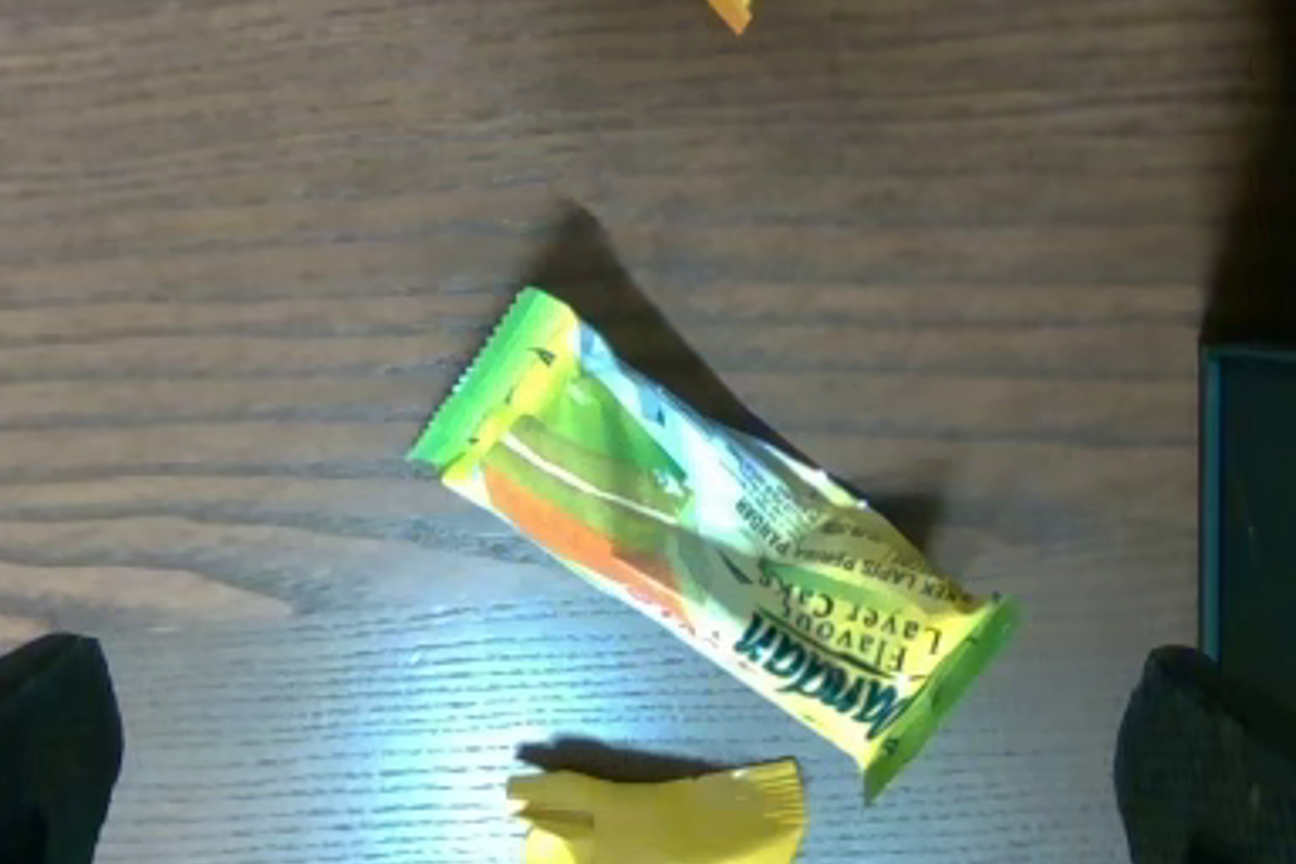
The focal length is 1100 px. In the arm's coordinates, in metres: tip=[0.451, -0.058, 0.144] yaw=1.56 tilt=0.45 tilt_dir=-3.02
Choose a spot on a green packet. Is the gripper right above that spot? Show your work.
Green packet: at (717, 531)
Spot straight below the gripper: (643, 478)
Gap right in the picture ≈ 0.015 m
Gap up in the picture ≈ -0.012 m
Picture right, in the arm's axes = (cos(yaw), sin(yaw)) = (cos(1.56), sin(1.56)) = (0.011, 1.000)
Picture up, in the arm's axes = (-sin(yaw), cos(yaw)) = (-1.000, 0.011)
Move = gap right × picture right + gap up × picture up = 0.015 × (0.011, 1.000) + (-0.012) × (-1.000, 0.011) = (0.012, 0.015) m
New position = tip + move = (0.451, -0.058) + (0.012, 0.015) = (0.463, -0.043) m
Length of the move = √(0.012² + 0.015²) = 0.019 m
Lined up (within 0.02 m)? 0.019 < 0.02, so yes
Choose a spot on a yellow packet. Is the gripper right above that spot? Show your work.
Yellow packet: at (642, 848)
Spot straight below the gripper: (643, 478)
Gap right in the picture ≈ 0.001 m
Gap up in the picture ≈ -0.079 m
Picture right, in the arm's axes = (cos(yaw), sin(yaw)) = (cos(1.56), sin(1.56)) = (0.011, 1.000)
Picture up, in the arm's axes = (-sin(yaw), cos(yaw)) = (-1.000, 0.011)
Move = gap right × picture right + gap up × picture up = 0.001 × (0.011, 1.000) + (-0.079) × (-1.000, 0.011) = (0.079, 0.000) m
New position = tip + move = (0.451, -0.058) + (0.079, 0.000) = (0.530, -0.058) m
Length of the move = √(0.079² + 0.000²) = 0.079 m
Lined up (within 0.02 m)? 0.079 ≥ 0.02, so no
